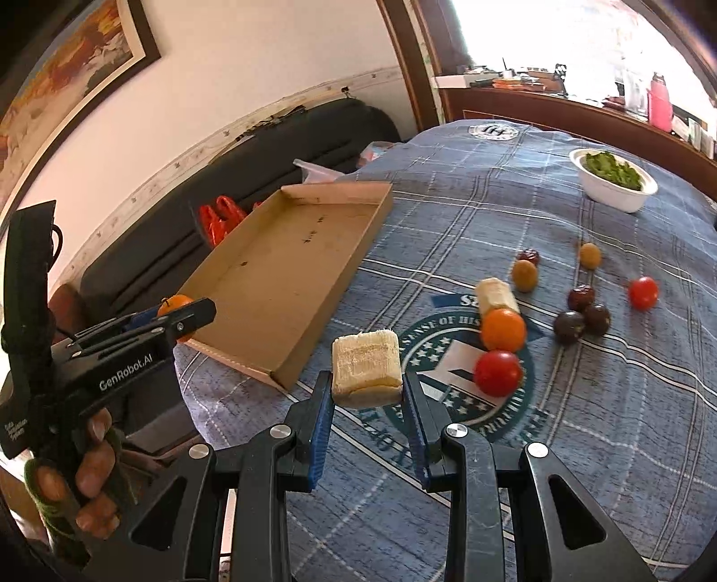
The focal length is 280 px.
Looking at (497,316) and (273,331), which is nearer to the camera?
(497,316)

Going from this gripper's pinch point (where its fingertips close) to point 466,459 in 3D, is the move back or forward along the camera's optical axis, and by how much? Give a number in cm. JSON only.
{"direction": "back", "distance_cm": 6.5}

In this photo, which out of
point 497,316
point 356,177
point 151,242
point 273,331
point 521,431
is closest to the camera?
point 521,431

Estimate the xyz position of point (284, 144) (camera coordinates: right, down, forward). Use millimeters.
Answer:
(-363, -726, 1036)

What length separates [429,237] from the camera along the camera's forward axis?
30.7 cm

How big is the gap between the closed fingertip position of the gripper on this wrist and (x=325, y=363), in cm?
10.9

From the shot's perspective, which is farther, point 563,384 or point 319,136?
point 319,136

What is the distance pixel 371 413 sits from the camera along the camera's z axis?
188 mm

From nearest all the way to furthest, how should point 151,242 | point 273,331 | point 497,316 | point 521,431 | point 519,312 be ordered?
1. point 521,431
2. point 497,316
3. point 519,312
4. point 273,331
5. point 151,242

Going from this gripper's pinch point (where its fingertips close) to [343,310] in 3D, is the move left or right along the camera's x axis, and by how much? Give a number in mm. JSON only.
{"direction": "left", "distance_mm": 22}

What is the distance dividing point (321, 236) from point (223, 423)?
0.258 metres

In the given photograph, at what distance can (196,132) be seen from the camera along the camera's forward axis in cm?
95.6

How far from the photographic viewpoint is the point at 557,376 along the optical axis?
161 mm

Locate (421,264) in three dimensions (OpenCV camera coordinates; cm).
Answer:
(5.7, -4.5, 28.0)

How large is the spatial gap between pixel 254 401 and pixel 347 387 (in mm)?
148

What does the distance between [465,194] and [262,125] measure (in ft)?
3.937

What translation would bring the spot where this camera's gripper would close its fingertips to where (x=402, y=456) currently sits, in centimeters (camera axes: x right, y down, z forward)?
(2.3, 6.1, 3.2)

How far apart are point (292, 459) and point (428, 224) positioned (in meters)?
0.312

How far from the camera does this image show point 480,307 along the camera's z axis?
0.669ft

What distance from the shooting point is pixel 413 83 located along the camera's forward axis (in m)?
1.078

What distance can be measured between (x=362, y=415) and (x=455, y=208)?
0.928ft

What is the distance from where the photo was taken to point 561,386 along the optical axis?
15.6cm

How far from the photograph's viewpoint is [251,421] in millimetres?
200

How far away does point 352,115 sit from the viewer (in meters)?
1.079

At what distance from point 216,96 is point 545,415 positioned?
159.3 centimetres

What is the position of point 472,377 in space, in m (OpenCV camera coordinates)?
(0.078, 0.051, 0.186)

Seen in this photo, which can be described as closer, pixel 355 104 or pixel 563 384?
pixel 563 384
